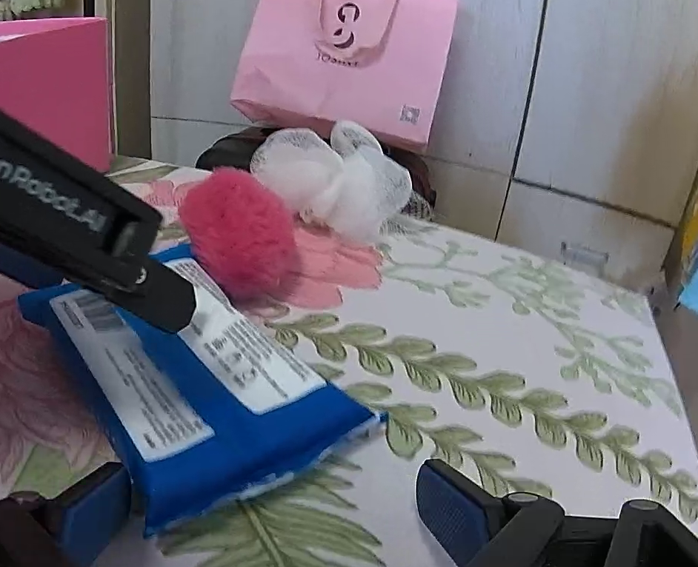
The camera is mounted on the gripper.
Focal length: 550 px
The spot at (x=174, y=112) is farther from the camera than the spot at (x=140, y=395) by 33.6 inches.
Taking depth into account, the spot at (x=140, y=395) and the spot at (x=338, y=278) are 5.2 inches apart.
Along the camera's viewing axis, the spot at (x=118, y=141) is 47.0 inches out.
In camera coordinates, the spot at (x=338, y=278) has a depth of 10.7 inches.
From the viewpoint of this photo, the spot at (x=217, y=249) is 9.0 inches away.
